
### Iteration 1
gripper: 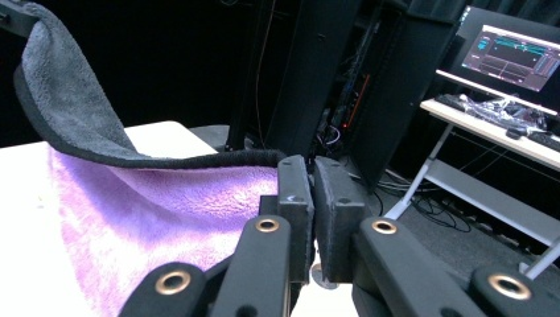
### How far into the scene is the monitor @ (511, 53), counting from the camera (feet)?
4.9 ft

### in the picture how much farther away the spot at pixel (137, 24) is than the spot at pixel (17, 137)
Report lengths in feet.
0.7 ft

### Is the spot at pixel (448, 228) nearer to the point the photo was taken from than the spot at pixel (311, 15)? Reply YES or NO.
NO


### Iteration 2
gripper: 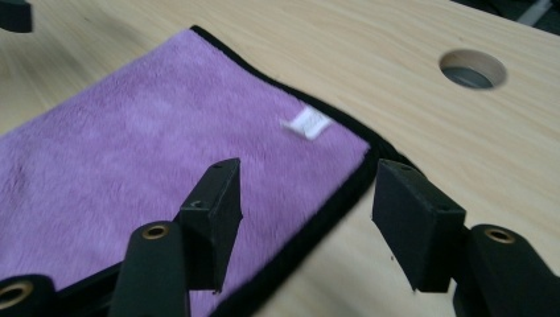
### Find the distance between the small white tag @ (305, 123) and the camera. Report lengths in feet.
0.6 ft

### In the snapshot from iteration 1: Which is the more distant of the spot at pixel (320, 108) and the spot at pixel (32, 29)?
The spot at pixel (320, 108)

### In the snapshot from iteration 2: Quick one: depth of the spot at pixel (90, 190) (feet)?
0.6 ft

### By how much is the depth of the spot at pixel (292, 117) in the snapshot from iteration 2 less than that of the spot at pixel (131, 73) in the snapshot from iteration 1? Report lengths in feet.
3.9 ft

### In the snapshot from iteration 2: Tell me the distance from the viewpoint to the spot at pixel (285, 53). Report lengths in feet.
0.8 ft

